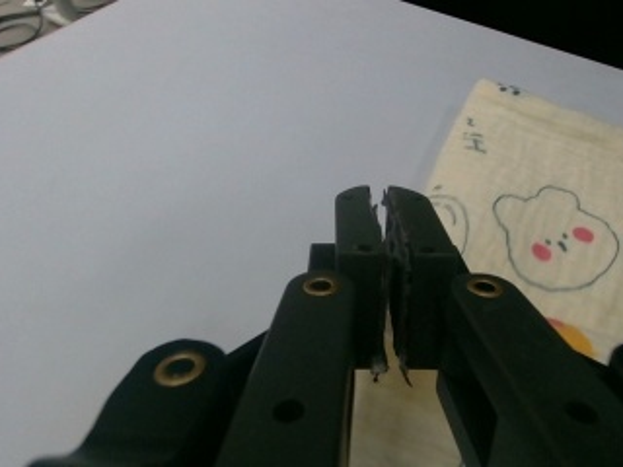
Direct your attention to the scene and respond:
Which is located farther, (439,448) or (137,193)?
(137,193)

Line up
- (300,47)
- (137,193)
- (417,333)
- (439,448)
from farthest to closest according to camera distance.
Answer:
(300,47)
(137,193)
(439,448)
(417,333)

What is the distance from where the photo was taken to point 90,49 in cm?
28.6

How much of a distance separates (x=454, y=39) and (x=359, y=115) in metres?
0.107

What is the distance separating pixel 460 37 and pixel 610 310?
0.208 m

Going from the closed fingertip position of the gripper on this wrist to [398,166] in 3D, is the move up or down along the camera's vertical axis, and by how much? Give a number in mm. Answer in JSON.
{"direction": "up", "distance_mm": 36}

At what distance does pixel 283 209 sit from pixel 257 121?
0.065m

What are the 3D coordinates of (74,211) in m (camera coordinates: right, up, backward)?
(-0.109, 0.010, -0.206)

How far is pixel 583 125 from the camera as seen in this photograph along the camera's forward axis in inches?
8.57

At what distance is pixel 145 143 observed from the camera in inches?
9.12

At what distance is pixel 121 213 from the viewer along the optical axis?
8.03 inches

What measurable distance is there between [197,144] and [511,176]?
0.163 m

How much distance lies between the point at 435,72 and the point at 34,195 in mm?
230

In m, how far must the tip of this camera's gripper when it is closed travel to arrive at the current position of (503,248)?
0.096

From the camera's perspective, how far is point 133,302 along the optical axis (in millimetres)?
176

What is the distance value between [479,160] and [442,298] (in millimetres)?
156

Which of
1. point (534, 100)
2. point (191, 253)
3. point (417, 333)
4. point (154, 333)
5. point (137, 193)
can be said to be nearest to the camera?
point (417, 333)

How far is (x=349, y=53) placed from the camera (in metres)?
0.275

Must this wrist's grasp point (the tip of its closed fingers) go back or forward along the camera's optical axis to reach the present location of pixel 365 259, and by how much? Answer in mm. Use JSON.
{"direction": "back", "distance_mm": 28}

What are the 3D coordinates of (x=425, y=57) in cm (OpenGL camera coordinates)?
(7.5, 11.5, -27.0)

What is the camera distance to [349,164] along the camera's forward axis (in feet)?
0.706

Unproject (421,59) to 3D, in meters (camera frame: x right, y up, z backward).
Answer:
(0.072, 0.114, -0.269)

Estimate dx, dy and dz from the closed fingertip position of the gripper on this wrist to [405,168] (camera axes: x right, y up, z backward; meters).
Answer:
(0.028, 0.035, -0.102)

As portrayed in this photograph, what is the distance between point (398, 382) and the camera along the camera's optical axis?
0.147 metres

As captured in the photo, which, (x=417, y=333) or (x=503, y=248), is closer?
(x=417, y=333)

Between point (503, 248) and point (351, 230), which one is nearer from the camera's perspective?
point (351, 230)

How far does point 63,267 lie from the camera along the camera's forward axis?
18.8cm
